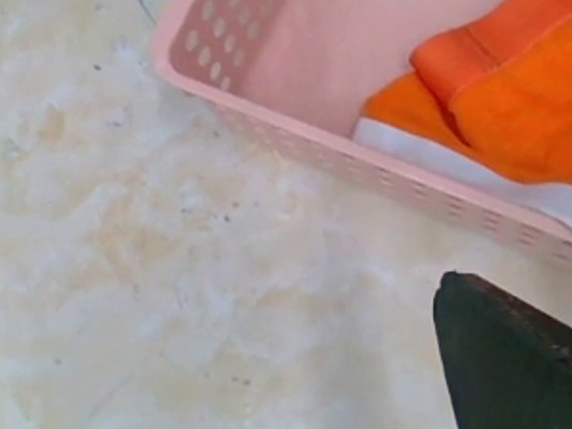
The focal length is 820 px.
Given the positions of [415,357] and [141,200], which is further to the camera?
[141,200]

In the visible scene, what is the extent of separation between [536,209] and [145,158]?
19.6 centimetres

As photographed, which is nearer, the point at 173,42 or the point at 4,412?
the point at 173,42

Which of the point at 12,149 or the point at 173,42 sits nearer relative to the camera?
the point at 173,42

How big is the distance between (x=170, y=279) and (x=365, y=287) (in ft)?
0.299

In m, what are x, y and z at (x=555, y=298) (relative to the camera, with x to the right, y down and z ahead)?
(0.113, 0.035, 0.359)

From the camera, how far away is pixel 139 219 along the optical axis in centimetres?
39.6

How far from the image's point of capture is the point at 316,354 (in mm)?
369

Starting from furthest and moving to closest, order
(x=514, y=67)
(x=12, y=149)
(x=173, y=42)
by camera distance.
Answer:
(x=12, y=149)
(x=514, y=67)
(x=173, y=42)

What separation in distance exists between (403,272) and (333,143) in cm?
9.1

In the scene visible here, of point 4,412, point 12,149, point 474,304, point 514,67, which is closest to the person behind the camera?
point 474,304

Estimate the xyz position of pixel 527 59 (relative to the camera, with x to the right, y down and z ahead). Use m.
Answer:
(0.101, -0.066, 0.353)

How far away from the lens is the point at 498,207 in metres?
0.287

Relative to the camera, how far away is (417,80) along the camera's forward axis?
0.373m

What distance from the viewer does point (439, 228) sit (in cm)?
37.3

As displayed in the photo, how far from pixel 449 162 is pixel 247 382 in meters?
0.132

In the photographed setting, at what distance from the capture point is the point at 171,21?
326 millimetres

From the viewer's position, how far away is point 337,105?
389mm

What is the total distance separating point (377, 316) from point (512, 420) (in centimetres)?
25.2

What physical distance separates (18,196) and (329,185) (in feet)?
0.519

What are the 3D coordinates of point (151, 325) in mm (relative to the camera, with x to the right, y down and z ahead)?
(-64, 52, 384)

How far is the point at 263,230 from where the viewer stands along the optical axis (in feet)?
1.265

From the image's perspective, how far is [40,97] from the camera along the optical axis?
0.421 meters
